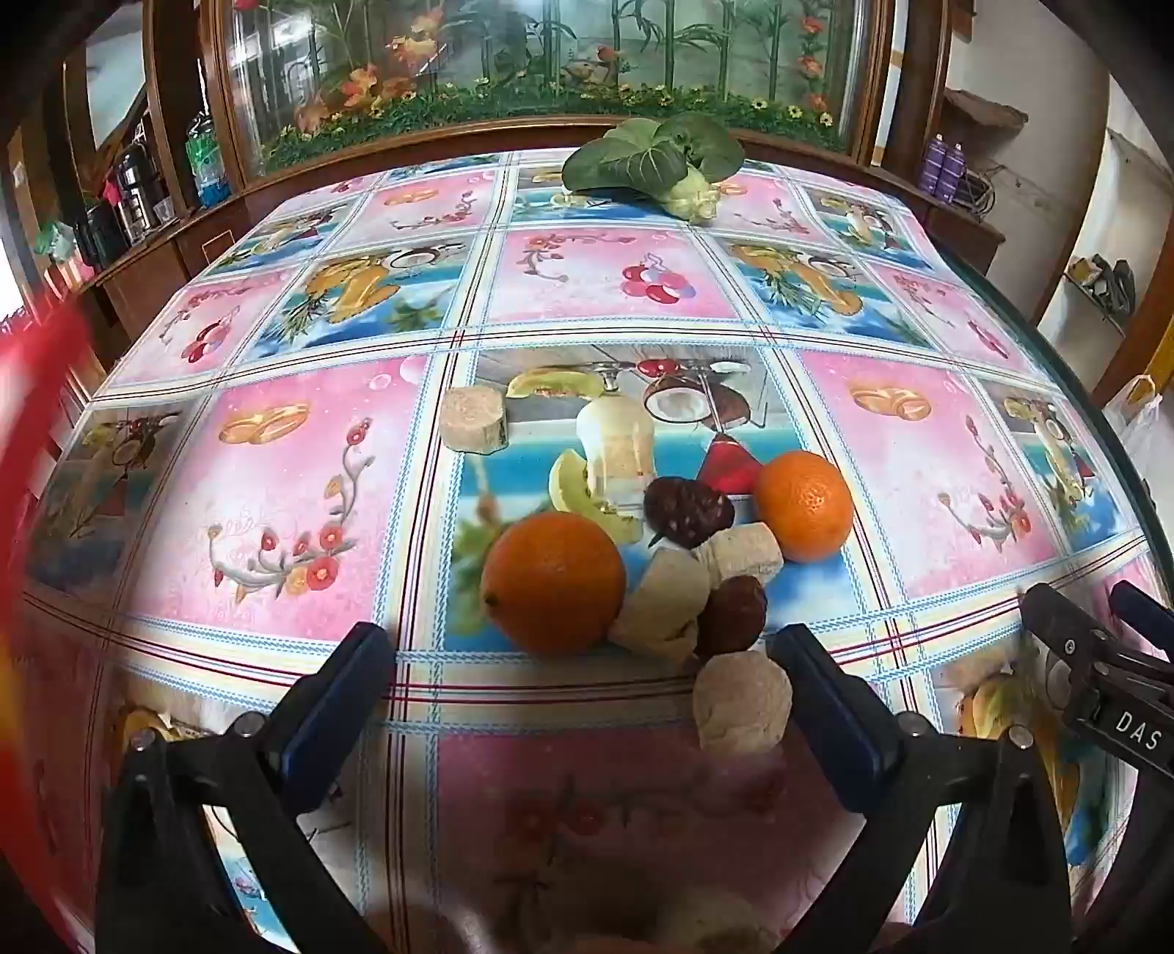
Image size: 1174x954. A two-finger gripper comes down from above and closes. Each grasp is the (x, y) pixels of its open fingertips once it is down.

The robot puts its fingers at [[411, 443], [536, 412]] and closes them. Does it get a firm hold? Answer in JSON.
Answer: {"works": true}

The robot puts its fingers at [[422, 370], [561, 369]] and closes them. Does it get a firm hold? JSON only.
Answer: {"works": false, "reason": "misses"}

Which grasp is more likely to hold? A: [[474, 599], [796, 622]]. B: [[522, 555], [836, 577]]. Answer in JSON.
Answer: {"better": "A", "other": "finger_hits_object"}

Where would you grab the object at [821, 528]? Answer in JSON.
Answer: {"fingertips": [[588, 706], [756, 467]]}

